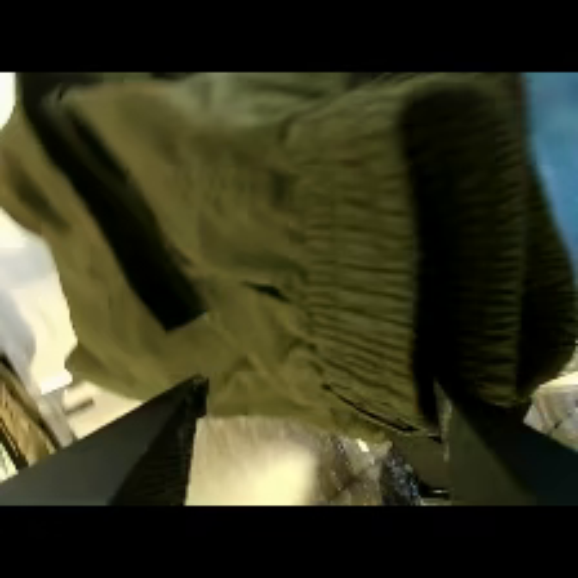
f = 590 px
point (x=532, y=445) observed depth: 4.7 inches.
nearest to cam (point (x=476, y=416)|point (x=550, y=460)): Point (x=550, y=460).
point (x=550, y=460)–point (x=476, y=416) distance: 1.0 inches.
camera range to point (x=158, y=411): 5.4 inches.
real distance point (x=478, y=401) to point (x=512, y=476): 1.2 inches.
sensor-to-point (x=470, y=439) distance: 5.3 inches.
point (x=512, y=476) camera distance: 4.6 inches.
